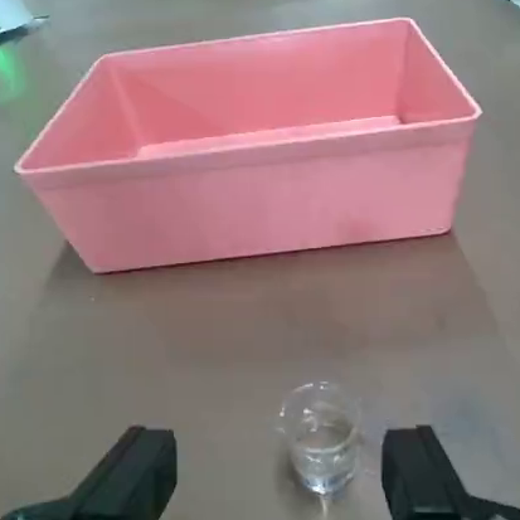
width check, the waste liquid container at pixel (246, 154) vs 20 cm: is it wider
Yes.
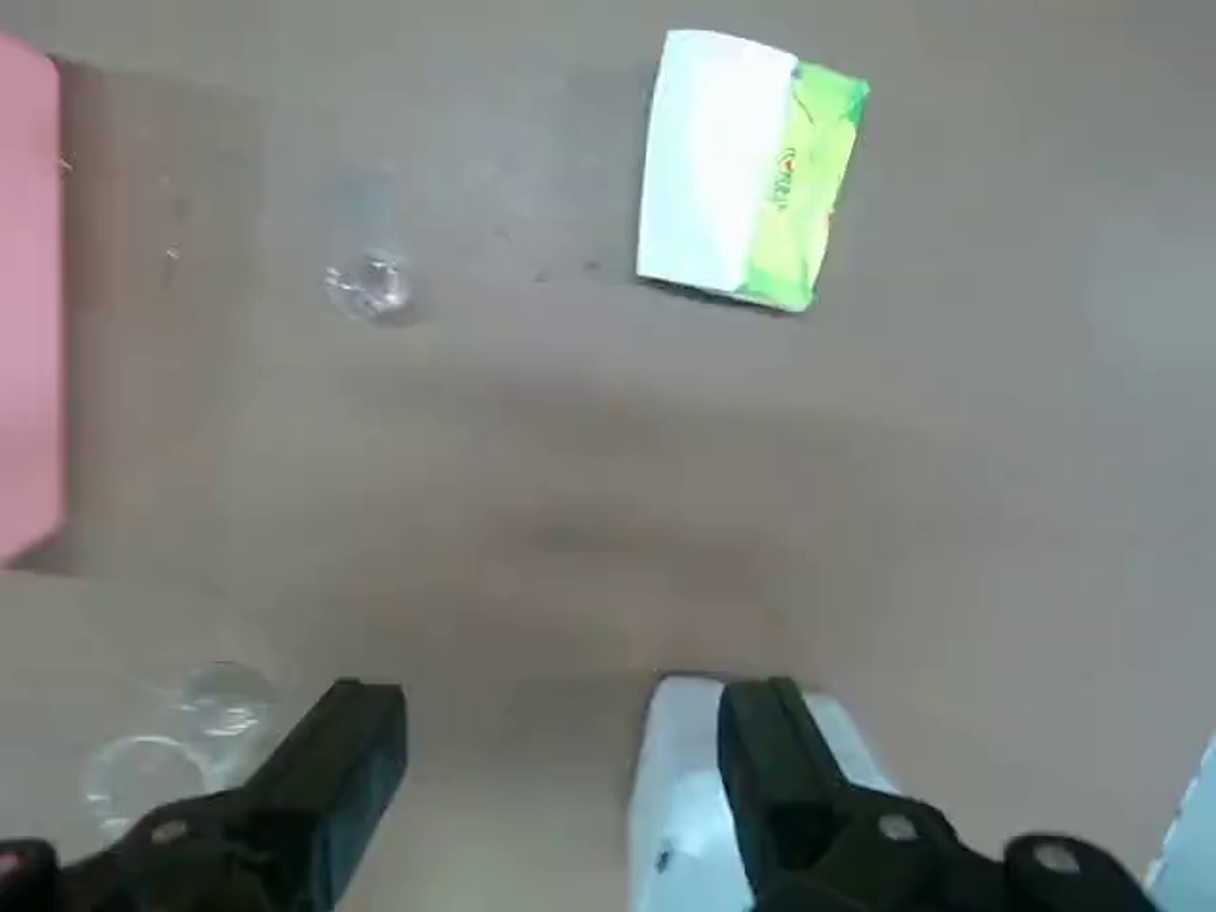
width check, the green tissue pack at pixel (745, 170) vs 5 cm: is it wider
Yes.
